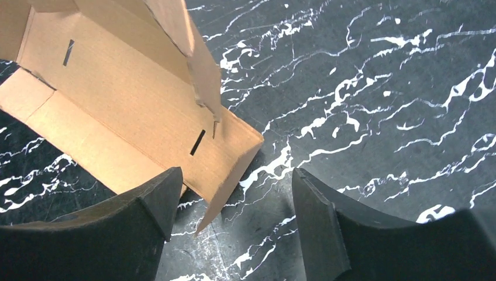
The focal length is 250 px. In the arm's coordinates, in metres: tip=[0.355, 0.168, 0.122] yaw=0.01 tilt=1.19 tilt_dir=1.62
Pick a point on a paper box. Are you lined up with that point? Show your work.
Paper box: at (112, 90)
Spot straight below the gripper: (251, 194)
Error right in the image ≈ -0.139 m
Error up in the image ≈ 0.104 m
Image right, in the arm's axes = (cos(yaw), sin(yaw)) = (cos(0.01), sin(0.01)) = (1.000, 0.010)
Image up, in the arm's axes = (-sin(yaw), cos(yaw)) = (-0.010, 1.000)
Move = error right × image right + error up × image up = -0.139 × (1.000, 0.010) + 0.104 × (-0.010, 1.000) = (-0.140, 0.103) m
Goal = tip + move = (0.355, 0.168) + (-0.140, 0.103) = (0.215, 0.271) m
Distance to move = √((-0.140)² + 0.103²) = 0.174 m
Lined up (within 0.02 m)? 0.174 ≥ 0.02, so no
